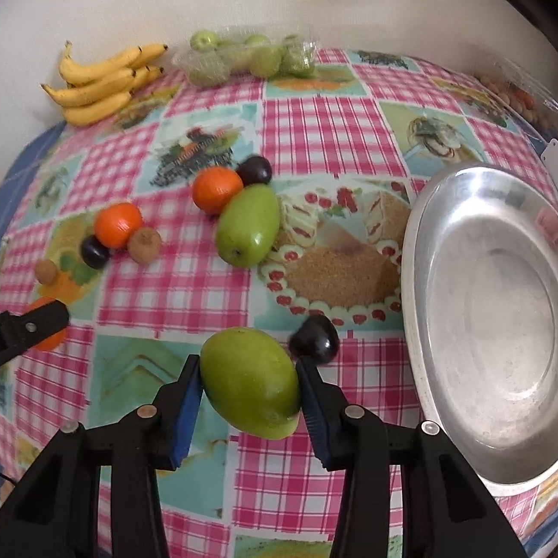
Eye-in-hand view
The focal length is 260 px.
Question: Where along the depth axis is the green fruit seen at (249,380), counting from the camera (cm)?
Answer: Depth: 9 centimeters.

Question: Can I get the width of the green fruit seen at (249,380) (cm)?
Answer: Somewhere near 4 centimeters.

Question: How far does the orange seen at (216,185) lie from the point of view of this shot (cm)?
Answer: Close to 16 centimeters.

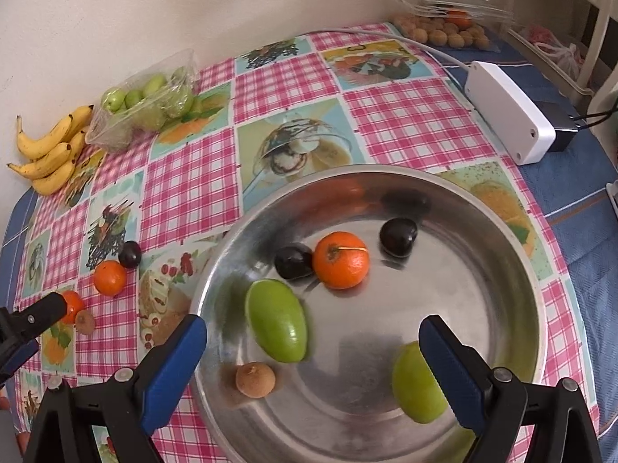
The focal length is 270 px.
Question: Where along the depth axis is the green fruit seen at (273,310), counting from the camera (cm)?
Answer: Depth: 16 centimeters.

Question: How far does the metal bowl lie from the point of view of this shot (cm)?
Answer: Close to 14 centimeters.

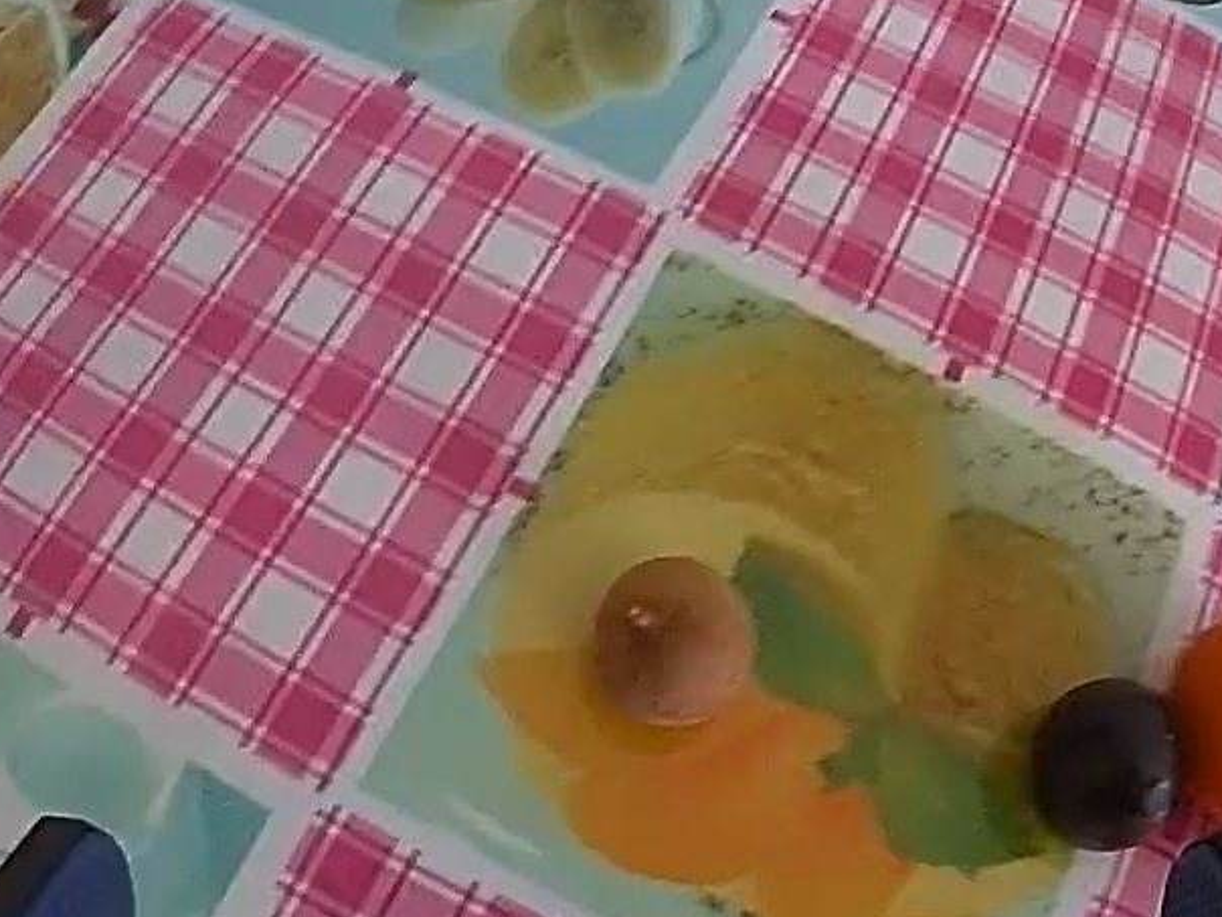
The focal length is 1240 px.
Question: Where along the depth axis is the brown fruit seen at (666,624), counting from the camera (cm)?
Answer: Depth: 18 centimeters.

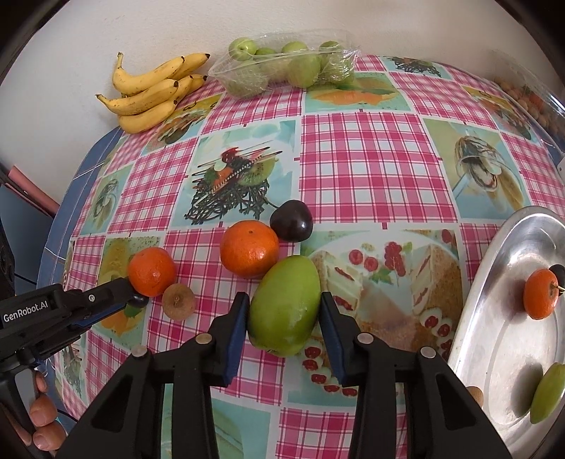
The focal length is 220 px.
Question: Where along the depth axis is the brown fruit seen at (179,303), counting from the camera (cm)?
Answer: Depth: 13 centimeters.

